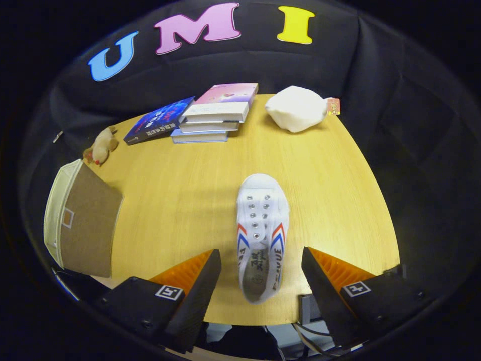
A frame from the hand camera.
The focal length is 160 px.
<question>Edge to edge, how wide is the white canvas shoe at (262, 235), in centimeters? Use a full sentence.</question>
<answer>The white canvas shoe at (262, 235) is approximately 7 cm in width.</answer>
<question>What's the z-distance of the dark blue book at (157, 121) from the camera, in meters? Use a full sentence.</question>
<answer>The dark blue book at (157, 121) has a depth from the camera of 0.41 m.</answer>
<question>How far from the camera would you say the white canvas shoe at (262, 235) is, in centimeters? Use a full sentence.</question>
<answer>Seen from the camera, the white canvas shoe at (262, 235) lies at a depth of 23 cm.</answer>
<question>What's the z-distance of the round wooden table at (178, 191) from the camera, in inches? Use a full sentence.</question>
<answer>In camera coordinates, the round wooden table at (178, 191) has a depth of 13 in.</answer>
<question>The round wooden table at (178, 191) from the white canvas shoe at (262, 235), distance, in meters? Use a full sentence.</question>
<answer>From the round wooden table at (178, 191) to the white canvas shoe at (262, 235) it is 0.22 m.</answer>
